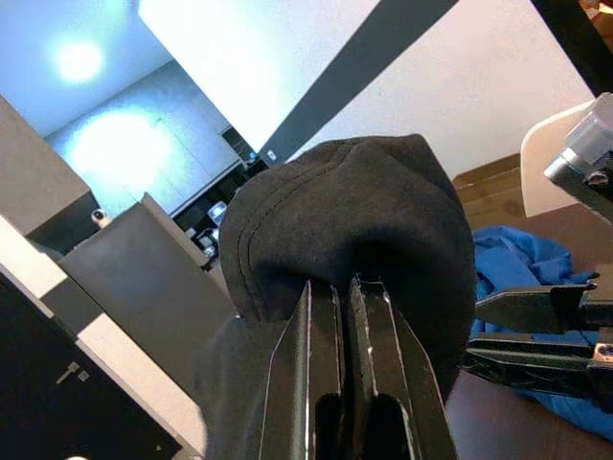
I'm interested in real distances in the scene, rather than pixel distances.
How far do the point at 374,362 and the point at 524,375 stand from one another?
0.140 meters

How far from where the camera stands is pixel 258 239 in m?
0.116

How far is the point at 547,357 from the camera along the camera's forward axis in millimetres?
161

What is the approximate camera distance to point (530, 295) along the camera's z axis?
189mm

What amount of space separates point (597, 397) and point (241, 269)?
14.5 centimetres

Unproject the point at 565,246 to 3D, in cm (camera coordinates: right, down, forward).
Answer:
(31.4, 2.2, 47.2)

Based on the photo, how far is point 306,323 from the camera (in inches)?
3.19

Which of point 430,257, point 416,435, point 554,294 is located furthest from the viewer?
point 554,294

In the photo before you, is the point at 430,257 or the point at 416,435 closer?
the point at 416,435

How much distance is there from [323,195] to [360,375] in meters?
0.053

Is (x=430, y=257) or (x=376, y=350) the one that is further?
(x=430, y=257)

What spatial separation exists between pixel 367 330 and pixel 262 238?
4.9 centimetres

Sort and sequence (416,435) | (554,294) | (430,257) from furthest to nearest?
(554,294)
(430,257)
(416,435)

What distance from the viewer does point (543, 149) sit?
738 mm

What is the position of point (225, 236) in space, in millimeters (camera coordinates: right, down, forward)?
(-27, 2, 129)

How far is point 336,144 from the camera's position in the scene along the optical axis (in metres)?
0.138

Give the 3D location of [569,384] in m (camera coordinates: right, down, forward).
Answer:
(0.106, 0.063, 0.157)

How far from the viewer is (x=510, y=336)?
18.4 cm

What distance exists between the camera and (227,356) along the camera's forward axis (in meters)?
0.133

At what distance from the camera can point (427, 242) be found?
10.1 cm

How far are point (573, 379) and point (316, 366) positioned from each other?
138 millimetres

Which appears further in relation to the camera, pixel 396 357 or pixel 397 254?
pixel 397 254
